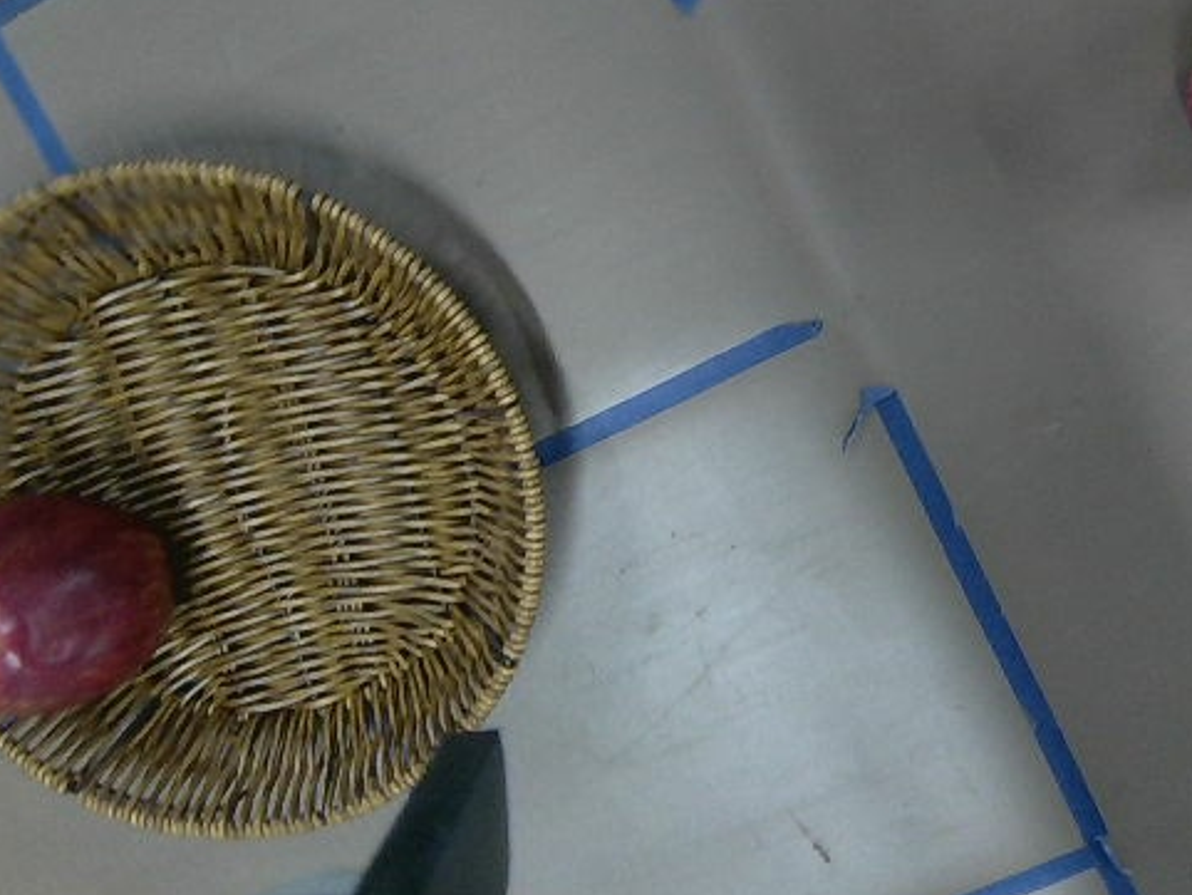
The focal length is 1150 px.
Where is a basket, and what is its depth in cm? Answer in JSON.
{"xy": [194, 348], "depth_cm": 44.3}
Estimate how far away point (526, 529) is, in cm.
42.8
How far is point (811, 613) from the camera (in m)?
0.461
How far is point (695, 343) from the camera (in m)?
0.446
